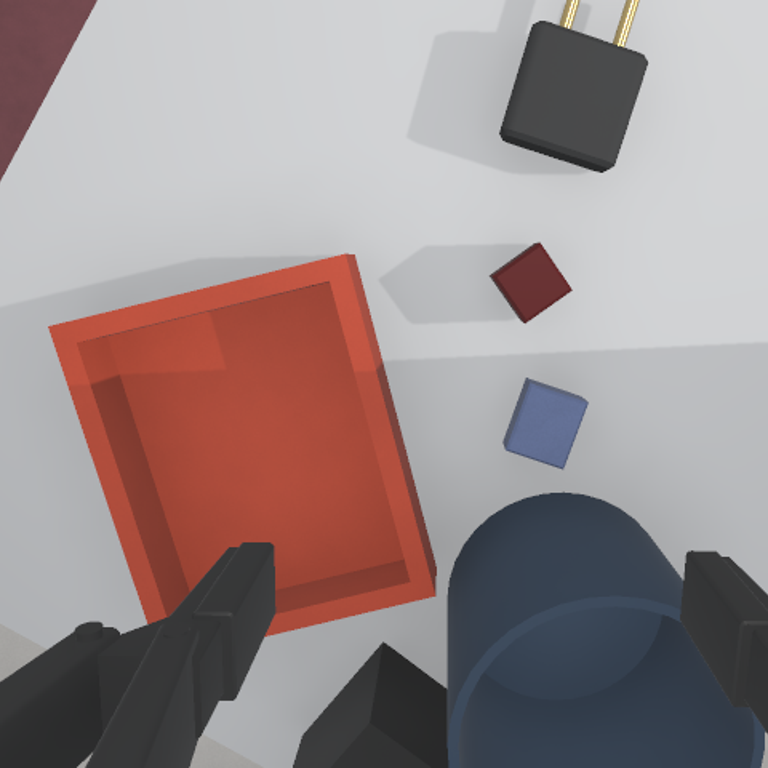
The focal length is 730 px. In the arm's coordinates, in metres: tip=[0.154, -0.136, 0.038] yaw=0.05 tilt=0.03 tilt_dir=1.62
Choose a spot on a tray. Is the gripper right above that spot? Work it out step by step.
Tray: at (253, 442)
Going straight down, the gripper lands at: (468, 465)
Gap right in the picture ≈ -0.080 m
Gap up in the picture ≈ 0.007 m
Picture right, in the arm's axes = (cos(yaw), sin(yaw)) = (cos(0.05), sin(0.05)) = (0.999, 0.050)
Picture up, in the arm's axes = (-sin(yaw), cos(yaw)) = (-0.050, 0.999)
Move = gap right × picture right + gap up × picture up = -0.080 × (0.999, 0.050) + 0.007 × (-0.050, 0.999) = (-0.080, 0.003) m
Goal = tip + move = (0.154, -0.136) + (-0.080, 0.003) = (0.074, -0.133) m
Distance to move = √((-0.080)² + 0.003²) = 0.080 m
Lined up (within 0.02 m)? 0.080 ≥ 0.02, so no
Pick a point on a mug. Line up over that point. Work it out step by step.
Mug: at (583, 660)
Going straight down, the gripper lands at: (468, 465)
Gap right in the picture ≈ 0.047 m
Gap up in the picture ≈ -0.076 m
Picture right, in the arm's axes = (cos(yaw), sin(yaw)) = (cos(0.05), sin(0.05)) = (0.999, 0.050)
Picture up, in the arm's axes = (-sin(yaw), cos(yaw)) = (-0.050, 0.999)
Move = gap right × picture right + gap up × picture up = 0.047 × (0.999, 0.050) + (-0.076) × (-0.050, 0.999) = (0.051, -0.074) m
Goal = tip + move = (0.154, -0.136) + (0.051, -0.074) = (0.205, -0.210) m
Distance to move = √(0.051² + (-0.074)²) = 0.090 m
Lined up to begin with (within 0.02 m)? 0.090 ≥ 0.02, so no
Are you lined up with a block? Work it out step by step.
Block: at (544, 423)
Going straight down, the gripper lands at: (468, 465)
Gap right in the picture ≈ 0.026 m
Gap up in the picture ≈ 0.020 m
Picture right, in the arm's axes = (cos(yaw), sin(yaw)) = (cos(0.05), sin(0.05)) = (0.999, 0.050)
Picture up, in the arm's axes = (-sin(yaw), cos(yaw)) = (-0.050, 0.999)
Move = gap right × picture right + gap up × picture up = 0.026 × (0.999, 0.050) + 0.020 × (-0.050, 0.999) = (0.025, 0.021) m
Goal = tip + move = (0.154, -0.136) + (0.025, 0.021) = (0.179, -0.115) m
Distance to move = √(0.025² + 0.021²) = 0.033 m
Lined up (within 0.02 m)? 0.033 ≥ 0.02, so no
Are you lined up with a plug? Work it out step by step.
Plug: at (575, 92)
Going straight down, the gripper lands at: (468, 465)
Gap right in the picture ≈ 0.030 m
Gap up in the picture ≈ 0.132 m
Picture right, in the arm's axes = (cos(yaw), sin(yaw)) = (cos(0.05), sin(0.05)) = (0.999, 0.050)
Picture up, in the arm's axes = (-sin(yaw), cos(yaw)) = (-0.050, 0.999)
Move = gap right × picture right + gap up × picture up = 0.030 × (0.999, 0.050) + 0.132 × (-0.050, 0.999) = (0.023, 0.133) m
Goal = tip + move = (0.154, -0.136) + (0.023, 0.133) = (0.177, -0.003) m
Distance to move = √(0.023² + 0.133²) = 0.135 m
Lined up (within 0.02 m)? 0.135 ≥ 0.02, so no
